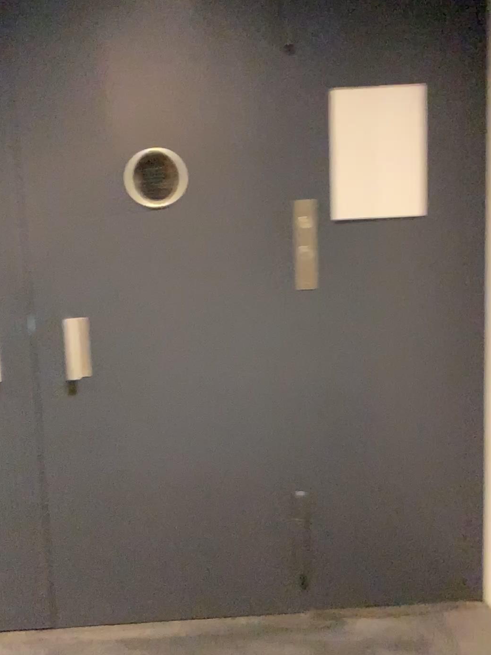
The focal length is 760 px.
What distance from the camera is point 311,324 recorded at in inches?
96.0

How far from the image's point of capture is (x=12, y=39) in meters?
2.20

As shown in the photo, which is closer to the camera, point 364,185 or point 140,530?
point 364,185

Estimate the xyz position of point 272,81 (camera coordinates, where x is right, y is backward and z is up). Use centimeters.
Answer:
(8, -226, 73)

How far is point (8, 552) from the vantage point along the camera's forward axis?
97.7 inches

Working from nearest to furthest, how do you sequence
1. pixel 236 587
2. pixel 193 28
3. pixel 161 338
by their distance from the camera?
pixel 193 28
pixel 161 338
pixel 236 587

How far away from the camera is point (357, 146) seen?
2.34 m

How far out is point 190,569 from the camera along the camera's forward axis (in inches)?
101

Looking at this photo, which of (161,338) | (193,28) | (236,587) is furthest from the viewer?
(236,587)

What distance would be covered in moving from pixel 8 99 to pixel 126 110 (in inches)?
13.8

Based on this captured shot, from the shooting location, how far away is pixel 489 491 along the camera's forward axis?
256cm

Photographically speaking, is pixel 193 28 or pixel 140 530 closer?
pixel 193 28

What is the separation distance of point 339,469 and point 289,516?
23cm

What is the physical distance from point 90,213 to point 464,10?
1273 millimetres

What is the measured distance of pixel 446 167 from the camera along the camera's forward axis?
236 cm

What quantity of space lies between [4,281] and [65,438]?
0.54m

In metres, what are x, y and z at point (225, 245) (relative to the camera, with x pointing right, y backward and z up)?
(-0.06, -2.37, 0.26)

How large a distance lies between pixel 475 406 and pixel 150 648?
1298mm

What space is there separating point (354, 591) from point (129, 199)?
4.95ft

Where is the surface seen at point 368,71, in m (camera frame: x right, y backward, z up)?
(0.37, -2.29, 0.77)

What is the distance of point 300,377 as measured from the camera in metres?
2.47

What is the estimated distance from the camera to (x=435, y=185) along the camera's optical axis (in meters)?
2.38
